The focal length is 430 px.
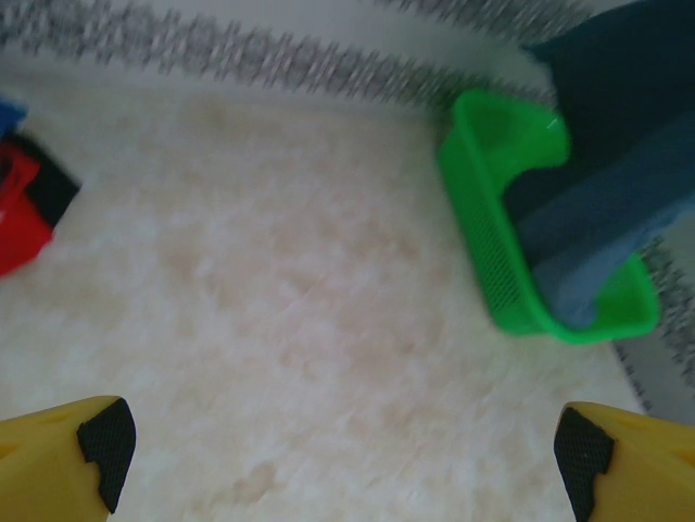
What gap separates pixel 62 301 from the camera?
0.36m

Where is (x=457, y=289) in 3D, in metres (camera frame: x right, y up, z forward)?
(0.156, -0.033, 0.568)

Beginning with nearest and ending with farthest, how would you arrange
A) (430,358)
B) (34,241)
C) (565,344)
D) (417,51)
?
1. (34,241)
2. (430,358)
3. (417,51)
4. (565,344)

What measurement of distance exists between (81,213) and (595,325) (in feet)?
1.93

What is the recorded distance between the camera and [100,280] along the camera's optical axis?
1.235ft

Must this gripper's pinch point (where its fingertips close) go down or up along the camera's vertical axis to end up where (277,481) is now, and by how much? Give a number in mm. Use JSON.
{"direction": "down", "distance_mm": 155}

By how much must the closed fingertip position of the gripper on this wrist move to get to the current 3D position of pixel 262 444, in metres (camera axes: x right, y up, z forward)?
(-0.070, -0.125, 0.285)

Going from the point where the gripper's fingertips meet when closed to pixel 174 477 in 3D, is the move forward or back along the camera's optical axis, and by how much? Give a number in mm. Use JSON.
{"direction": "forward", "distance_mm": 245}

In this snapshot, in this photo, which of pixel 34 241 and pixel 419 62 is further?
pixel 419 62

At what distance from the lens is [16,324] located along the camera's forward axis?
1.100ft

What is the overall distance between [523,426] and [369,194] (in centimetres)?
35.0

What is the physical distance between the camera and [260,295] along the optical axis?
0.44 metres

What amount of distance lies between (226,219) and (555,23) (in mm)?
508

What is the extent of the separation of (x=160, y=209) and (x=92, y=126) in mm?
112

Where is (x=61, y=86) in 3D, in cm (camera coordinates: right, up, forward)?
(-28.8, 18.4, 43.6)

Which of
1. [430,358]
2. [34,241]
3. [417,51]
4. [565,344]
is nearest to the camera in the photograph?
[34,241]

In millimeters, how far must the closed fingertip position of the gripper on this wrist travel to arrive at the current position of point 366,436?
360

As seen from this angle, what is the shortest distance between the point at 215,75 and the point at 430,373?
0.42 m

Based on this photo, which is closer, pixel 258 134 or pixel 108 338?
pixel 108 338

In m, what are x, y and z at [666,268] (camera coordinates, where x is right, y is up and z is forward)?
(0.508, -0.005, 0.658)

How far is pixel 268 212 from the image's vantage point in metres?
0.49

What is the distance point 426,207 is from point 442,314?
162 mm

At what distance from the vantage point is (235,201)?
472mm

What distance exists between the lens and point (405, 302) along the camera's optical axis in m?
0.52

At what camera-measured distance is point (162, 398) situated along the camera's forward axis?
359 millimetres

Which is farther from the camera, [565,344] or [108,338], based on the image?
[565,344]

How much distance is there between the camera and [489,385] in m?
0.52
